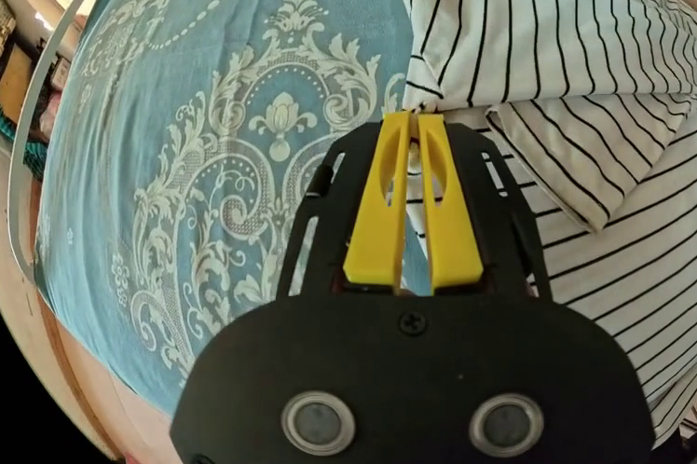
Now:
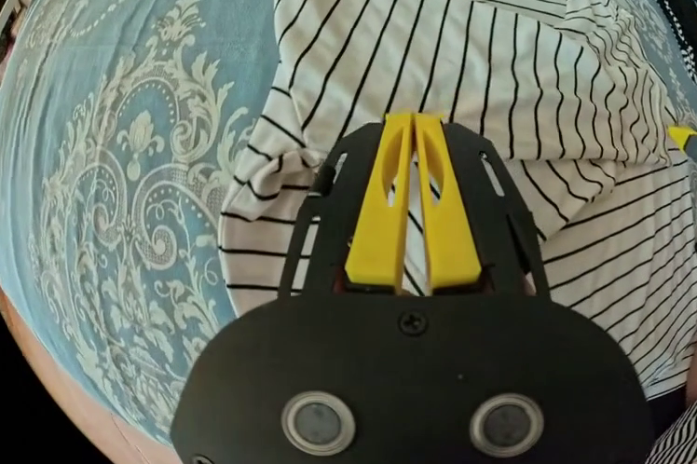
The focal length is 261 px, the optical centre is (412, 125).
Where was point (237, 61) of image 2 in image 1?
[377, 37]
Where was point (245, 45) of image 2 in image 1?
[380, 23]
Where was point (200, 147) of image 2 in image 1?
[362, 114]
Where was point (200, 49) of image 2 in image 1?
[333, 32]
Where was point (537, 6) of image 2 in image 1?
out of view
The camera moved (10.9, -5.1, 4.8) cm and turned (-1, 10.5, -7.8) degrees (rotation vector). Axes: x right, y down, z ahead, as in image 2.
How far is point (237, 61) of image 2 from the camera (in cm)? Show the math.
Match in image 1: (377, 37)
Lens distortion: too large to triangulate
Depth by eye ~ 24.2 cm
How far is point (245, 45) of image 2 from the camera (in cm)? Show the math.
Match in image 1: (380, 23)
Lens distortion: too large to triangulate
Depth by eye ~ 25.0 cm
